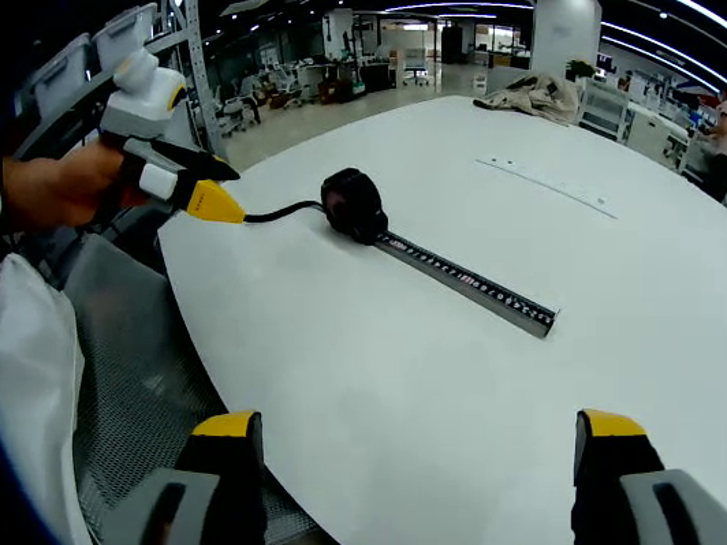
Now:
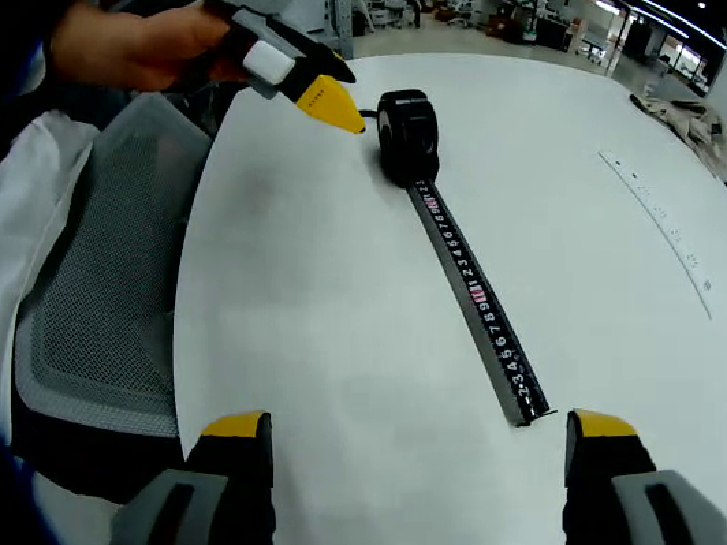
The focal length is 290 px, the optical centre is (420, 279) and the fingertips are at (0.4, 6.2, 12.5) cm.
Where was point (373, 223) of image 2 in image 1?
[360, 276]
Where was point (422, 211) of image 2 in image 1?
[394, 252]
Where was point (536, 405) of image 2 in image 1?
[548, 315]
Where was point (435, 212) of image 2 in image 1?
[404, 248]
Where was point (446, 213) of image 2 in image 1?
[412, 246]
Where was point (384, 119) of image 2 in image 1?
[335, 198]
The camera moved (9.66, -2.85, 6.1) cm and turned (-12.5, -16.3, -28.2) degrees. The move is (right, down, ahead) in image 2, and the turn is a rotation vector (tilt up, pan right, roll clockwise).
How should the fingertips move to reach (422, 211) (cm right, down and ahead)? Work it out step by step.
In image 1: (394, 252)
Lens distortion: small
Without the rotation = (394, 252) rotated by (12.5, 16.3, 28.2) degrees = (508, 198)
Parallax in x = 508 - 422 = 86 px
Pixels from centre = 508 - 420 = 88 px
Depth = (focal length * move right - pixels from centre * move ahead) / parallax = (290 * 9.66 - 88 * 6.1) / 86 = (2801.4 - 536.8) / 86 = 2264.6 / 86 = 26.3 cm
Right of the camera: about 0.2 cm
Down from the camera: about -6.4 cm
Offset = (right, down, depth) - fingertips = (0.2, -6.4, 26.3) - (0.4, 6.2, 12.5) = (-0.2, -12.6, 13.8) cm
Between the fingers? no
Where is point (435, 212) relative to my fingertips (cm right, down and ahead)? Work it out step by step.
In image 1: (404, 248)
Lens distortion: small
Without the rotation = (404, 248) rotated by (12.5, 16.3, 28.2) degrees = (520, 198)
Parallax in x = 520 - 435 = 85 px
Pixels from centre = 520 - 420 = 100 px
Depth = (focal length * move right - pixels from centre * move ahead) / parallax = (290 * 9.66 - 100 * 6.1) / 85 = (2801.4 - 610) / 85 = 2191.4 / 85 = 25.8 cm
Right of the camera = (x - centre x) * depth / focal length = (435 - 420) * 25.8 / 290 = 1.3 cm
Down from the camera = (y - centre y) * depth / focal length = (212 - 279) * 25.8 / 290 = -6.0 cm
Offset = (right, down, depth) - fingertips = (1.3, -6.0, 25.8) - (0.4, 6.2, 12.5) = (0.9, -12.2, 13.3) cm
Between the fingers? no
